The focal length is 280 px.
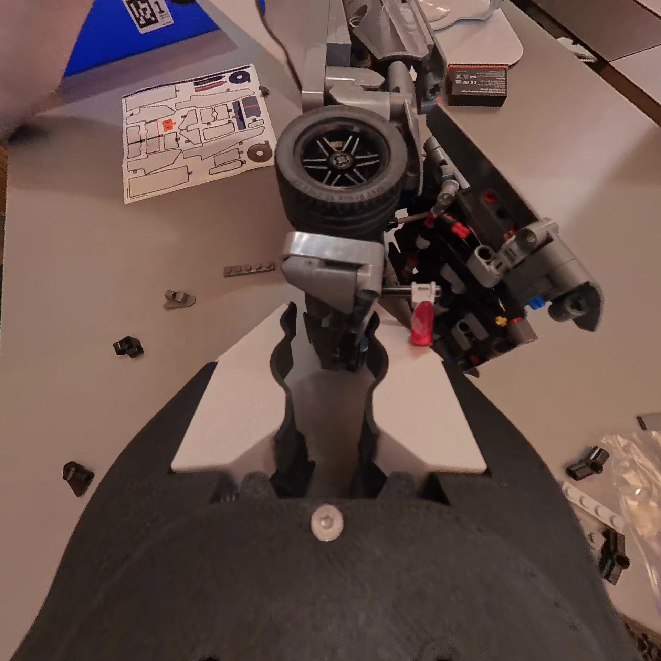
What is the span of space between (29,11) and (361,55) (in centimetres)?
28.6

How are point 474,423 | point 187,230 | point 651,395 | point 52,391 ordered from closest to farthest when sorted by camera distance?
point 474,423, point 651,395, point 52,391, point 187,230

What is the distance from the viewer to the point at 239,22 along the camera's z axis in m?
0.13

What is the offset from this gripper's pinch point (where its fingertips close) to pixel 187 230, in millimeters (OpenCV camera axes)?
(-125, -73, 89)

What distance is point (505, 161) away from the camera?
24.4 centimetres

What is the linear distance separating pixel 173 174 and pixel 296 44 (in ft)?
0.70

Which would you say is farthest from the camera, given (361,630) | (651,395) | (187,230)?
(187,230)

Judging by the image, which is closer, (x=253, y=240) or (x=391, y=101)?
(x=391, y=101)

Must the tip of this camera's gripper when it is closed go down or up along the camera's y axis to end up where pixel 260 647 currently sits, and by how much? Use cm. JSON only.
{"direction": "down", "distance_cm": 5.7}

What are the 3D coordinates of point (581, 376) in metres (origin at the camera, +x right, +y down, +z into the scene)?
(0.164, 0.030, 0.181)

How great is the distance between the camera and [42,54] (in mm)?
239

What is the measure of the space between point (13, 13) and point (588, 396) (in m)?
0.49

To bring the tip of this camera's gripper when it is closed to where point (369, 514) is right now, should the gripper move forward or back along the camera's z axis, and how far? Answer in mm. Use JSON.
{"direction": "back", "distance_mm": 102}

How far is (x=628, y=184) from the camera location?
0.749ft

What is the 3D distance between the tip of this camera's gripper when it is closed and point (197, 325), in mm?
117

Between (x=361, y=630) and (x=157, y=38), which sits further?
(x=157, y=38)

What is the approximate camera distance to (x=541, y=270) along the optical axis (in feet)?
0.28

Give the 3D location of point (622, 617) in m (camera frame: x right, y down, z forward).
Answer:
(0.144, 0.141, 0.137)

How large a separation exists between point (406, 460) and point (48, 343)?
27.7 cm

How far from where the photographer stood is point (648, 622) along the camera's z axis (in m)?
0.14

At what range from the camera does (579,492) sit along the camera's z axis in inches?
6.15

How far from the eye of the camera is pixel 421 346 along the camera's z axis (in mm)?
99

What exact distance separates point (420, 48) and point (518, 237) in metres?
0.09

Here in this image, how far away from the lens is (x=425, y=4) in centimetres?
31.2

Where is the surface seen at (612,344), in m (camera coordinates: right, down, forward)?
(0.189, 0.009, 0.186)

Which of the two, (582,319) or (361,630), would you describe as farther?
(582,319)
